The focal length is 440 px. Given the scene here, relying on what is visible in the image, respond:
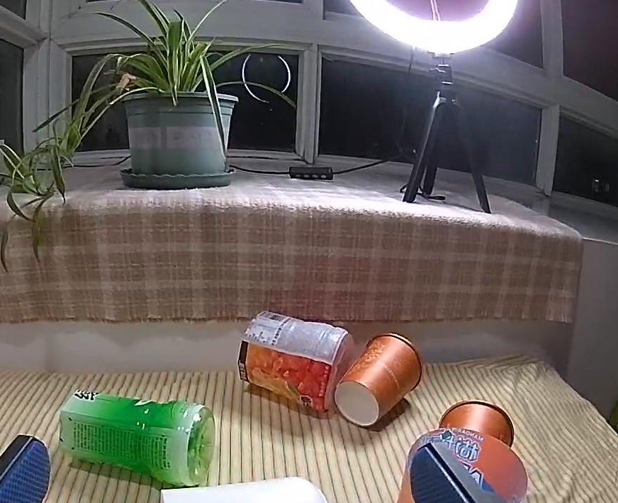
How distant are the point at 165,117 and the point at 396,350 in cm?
37.1

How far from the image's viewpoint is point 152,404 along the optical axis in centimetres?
30.4

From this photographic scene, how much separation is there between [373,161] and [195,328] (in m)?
0.952

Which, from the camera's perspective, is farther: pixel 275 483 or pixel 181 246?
pixel 181 246

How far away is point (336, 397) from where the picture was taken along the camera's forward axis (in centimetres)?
41.7

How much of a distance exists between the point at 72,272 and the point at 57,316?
0.057m

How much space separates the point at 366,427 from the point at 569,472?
0.745ft

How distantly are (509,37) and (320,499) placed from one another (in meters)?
1.592

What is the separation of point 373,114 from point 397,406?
0.994 meters

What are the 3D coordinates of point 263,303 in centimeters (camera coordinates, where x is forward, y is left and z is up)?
(47.5, 4.9, -5.7)

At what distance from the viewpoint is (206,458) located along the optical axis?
0.317 metres

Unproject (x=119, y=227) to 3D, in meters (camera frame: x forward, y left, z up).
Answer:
(0.414, 0.190, 0.029)

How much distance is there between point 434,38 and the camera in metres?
0.537

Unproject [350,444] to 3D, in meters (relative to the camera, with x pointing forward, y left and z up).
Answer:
(0.379, -0.044, -0.176)

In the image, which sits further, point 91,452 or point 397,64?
point 397,64

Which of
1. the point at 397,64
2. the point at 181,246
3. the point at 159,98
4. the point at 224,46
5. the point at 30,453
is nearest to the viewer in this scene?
the point at 30,453

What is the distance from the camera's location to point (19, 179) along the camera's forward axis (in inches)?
13.82

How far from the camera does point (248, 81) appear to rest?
46.05 inches

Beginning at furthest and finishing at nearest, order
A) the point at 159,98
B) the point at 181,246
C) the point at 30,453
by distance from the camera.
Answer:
1. the point at 159,98
2. the point at 181,246
3. the point at 30,453

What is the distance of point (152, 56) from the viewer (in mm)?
484

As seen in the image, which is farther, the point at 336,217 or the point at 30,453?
the point at 336,217

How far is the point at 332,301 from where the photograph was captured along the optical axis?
1.620ft

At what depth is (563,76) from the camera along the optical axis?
135.5cm
